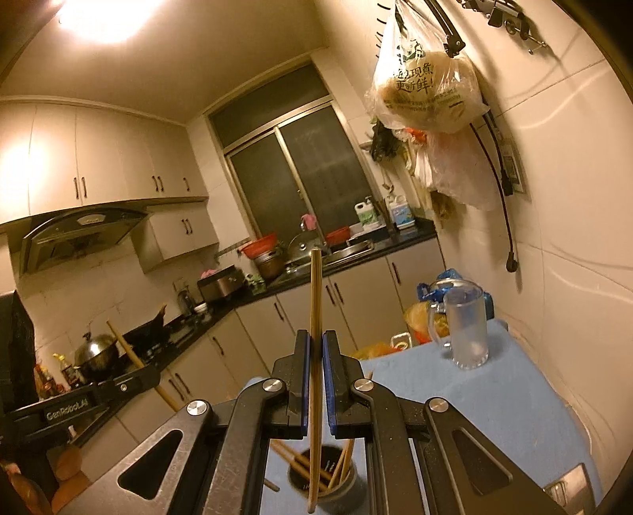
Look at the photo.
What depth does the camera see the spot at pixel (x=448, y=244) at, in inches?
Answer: Roughly 43.2in
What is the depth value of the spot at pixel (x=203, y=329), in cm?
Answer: Roughly 130.8cm
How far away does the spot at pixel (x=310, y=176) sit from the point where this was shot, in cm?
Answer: Roughly 193.0cm
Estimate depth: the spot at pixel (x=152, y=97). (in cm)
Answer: Roughly 125.5cm
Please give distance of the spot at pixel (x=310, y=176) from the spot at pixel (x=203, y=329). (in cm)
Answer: Roughly 144.4cm
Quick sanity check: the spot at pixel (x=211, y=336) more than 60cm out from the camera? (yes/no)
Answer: Yes
